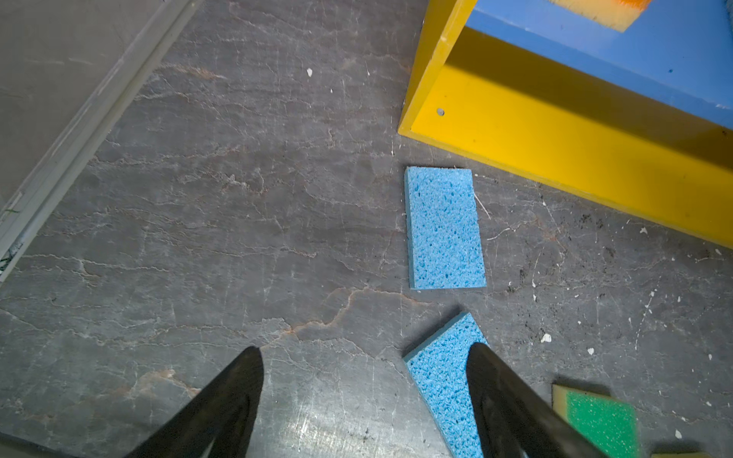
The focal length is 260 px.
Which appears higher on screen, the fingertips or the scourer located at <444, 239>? the scourer located at <444, 239>
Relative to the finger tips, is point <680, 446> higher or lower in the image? lower
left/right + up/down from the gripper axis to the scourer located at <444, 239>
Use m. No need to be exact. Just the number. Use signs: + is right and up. (+0.08, -0.05)
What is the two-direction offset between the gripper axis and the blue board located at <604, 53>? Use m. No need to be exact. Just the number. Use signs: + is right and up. (+0.16, +0.10)
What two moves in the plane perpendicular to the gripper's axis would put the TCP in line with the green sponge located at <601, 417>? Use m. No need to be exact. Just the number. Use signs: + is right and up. (+0.22, -0.17)
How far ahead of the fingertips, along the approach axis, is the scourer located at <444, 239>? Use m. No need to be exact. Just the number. 0.16
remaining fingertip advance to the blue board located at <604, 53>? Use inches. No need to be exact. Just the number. 5
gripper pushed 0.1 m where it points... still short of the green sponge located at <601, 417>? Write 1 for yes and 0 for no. 0
